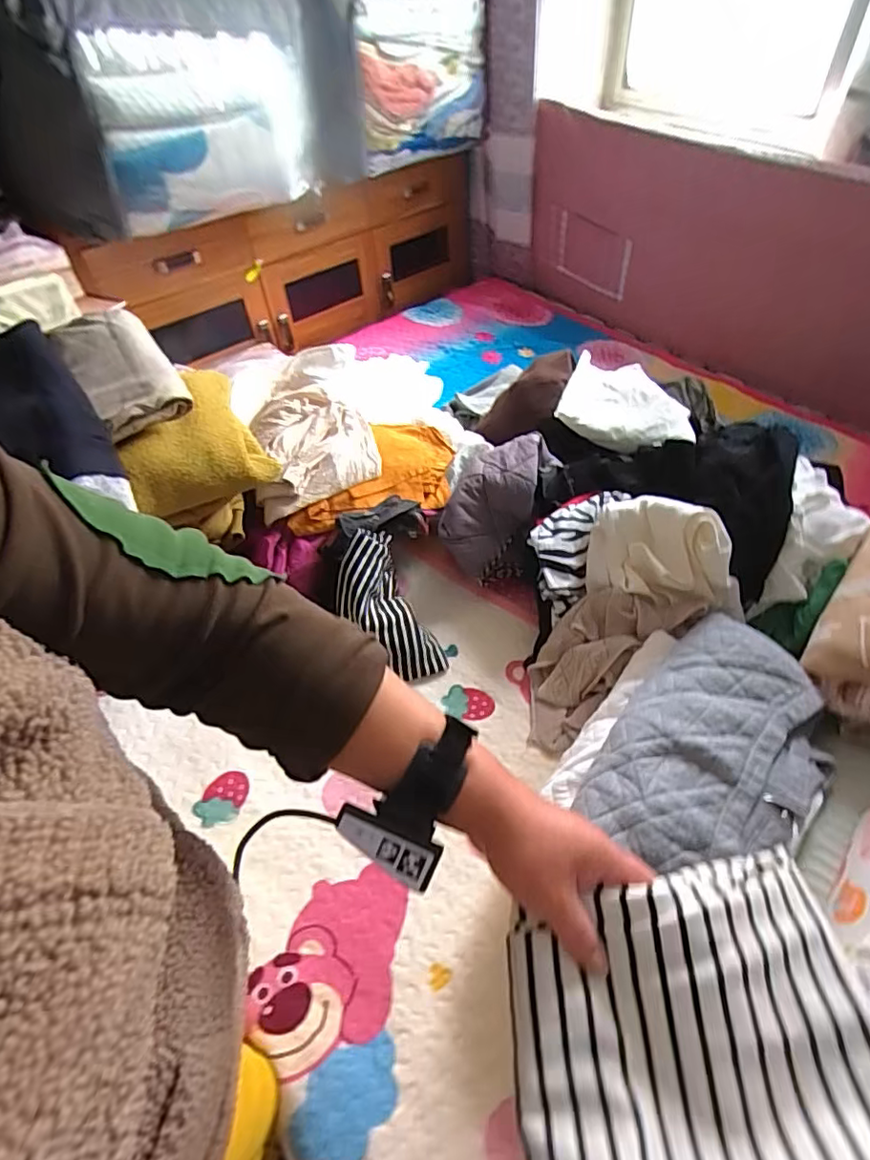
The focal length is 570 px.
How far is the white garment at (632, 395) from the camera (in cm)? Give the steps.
Edge pixels: (566, 384), (696, 437)
Real size ≈ 30.0 cm
Size in pixels = √((696 − 566)² + (437 − 384)²) = 140 px
Distance from the camera = focal length × real size / size in pixels = 570 × 30.0 / 140 = 122.1 cm
